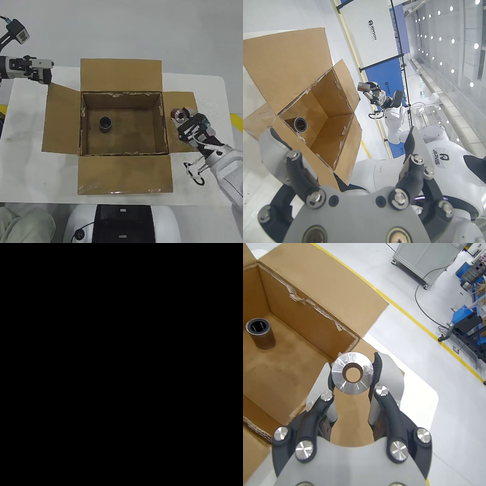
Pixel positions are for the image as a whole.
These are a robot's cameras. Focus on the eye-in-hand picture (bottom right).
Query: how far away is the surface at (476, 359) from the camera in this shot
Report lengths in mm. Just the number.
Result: 2098
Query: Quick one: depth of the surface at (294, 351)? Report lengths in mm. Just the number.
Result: 348
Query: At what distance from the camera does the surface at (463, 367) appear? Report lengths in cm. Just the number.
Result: 182.0
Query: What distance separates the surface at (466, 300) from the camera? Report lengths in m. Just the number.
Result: 3.380
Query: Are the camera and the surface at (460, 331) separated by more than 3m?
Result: No.
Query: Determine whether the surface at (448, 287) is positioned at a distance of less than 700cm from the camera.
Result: Yes.
